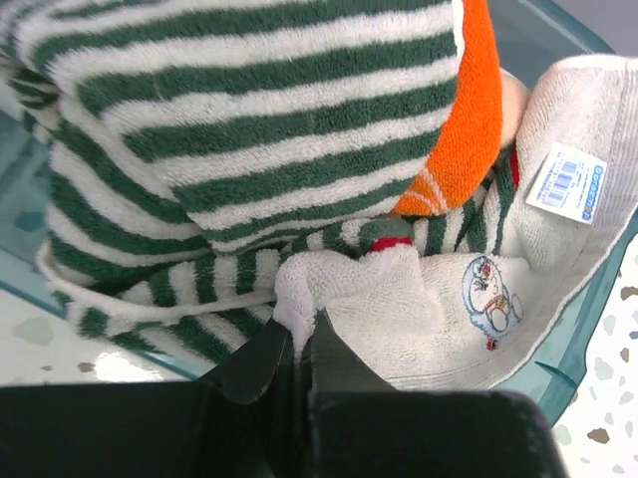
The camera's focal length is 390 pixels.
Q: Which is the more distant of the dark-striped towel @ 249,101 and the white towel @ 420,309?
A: white towel
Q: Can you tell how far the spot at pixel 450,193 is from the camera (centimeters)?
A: 18
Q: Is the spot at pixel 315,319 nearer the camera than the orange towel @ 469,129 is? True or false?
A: true
